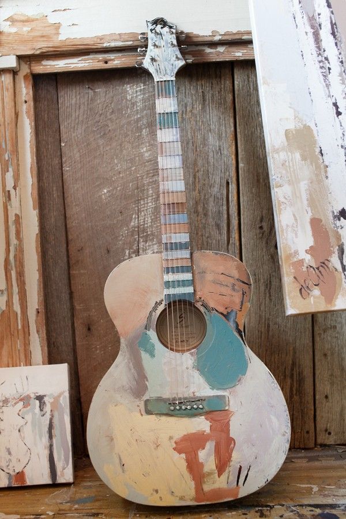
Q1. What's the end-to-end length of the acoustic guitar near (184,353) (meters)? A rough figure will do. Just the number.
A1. 1.0

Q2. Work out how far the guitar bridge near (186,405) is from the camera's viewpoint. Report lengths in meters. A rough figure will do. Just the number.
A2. 1.5

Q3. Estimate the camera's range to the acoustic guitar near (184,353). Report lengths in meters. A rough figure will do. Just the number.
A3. 1.5

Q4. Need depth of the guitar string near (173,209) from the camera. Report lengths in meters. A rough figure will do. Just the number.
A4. 1.6

